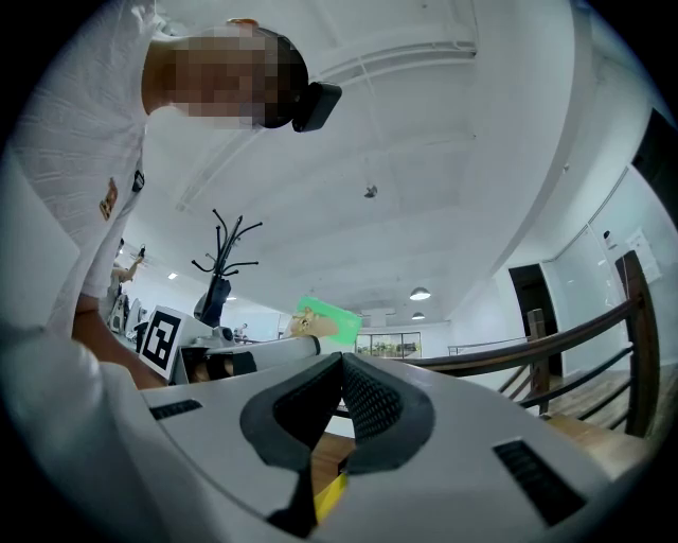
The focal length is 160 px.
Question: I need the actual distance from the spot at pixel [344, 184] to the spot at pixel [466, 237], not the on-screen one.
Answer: 3.1m.

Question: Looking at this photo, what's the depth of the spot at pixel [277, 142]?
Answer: 2.3m.

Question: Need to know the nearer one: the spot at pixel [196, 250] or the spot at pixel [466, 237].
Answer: The spot at pixel [466, 237].

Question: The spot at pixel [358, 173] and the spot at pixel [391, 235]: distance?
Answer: 2.0m.

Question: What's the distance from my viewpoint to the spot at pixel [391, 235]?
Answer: 4.2m.

